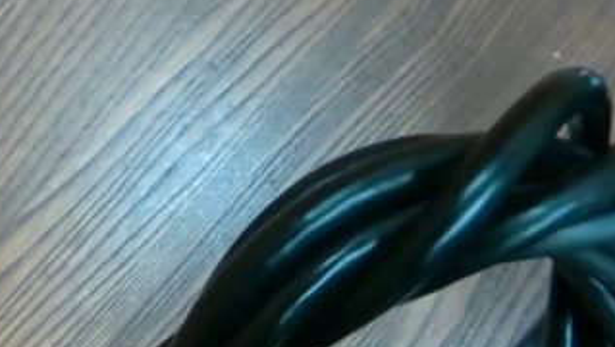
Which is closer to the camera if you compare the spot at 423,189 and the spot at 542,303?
The spot at 423,189

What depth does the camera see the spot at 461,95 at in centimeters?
31.4 centimeters

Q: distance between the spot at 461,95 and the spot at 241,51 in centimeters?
10.6 centimeters

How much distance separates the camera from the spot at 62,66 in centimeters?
29.3 centimeters

